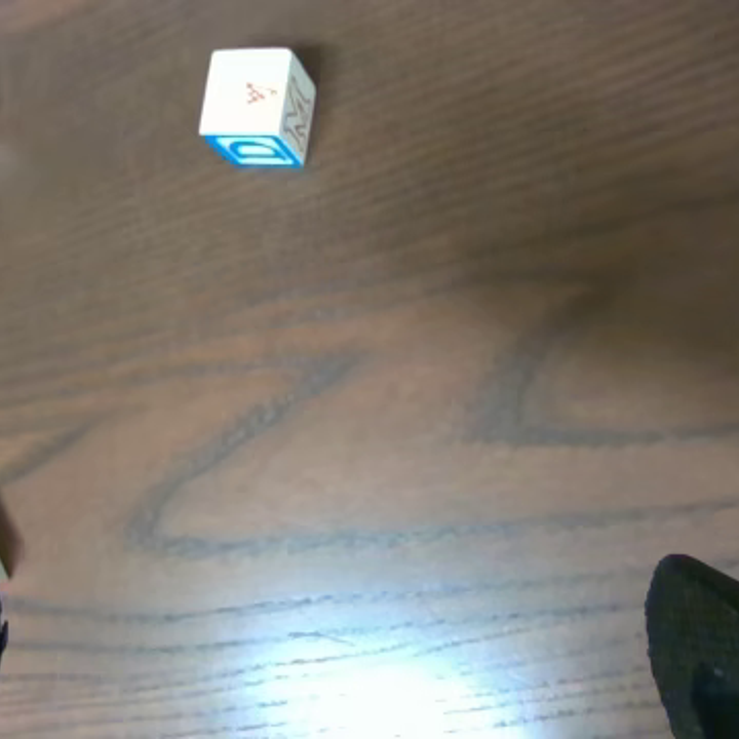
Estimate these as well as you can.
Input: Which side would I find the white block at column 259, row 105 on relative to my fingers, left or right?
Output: left
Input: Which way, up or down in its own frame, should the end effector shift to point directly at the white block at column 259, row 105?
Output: up
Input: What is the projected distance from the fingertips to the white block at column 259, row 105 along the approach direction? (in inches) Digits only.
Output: 6.6
